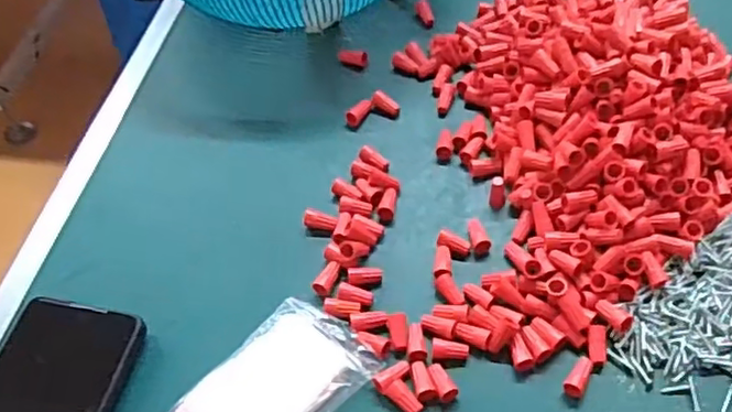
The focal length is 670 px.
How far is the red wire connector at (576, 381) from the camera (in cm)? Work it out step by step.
Endpoints: (586, 356), (569, 399)
True size ≈ 2.7 cm
Size in pixels = √((586 − 569)² + (399 − 356)²) = 46 px
Depth = focal length × true size ÷ size in pixels = 670 × 2.7 ÷ 46 = 39.3 cm
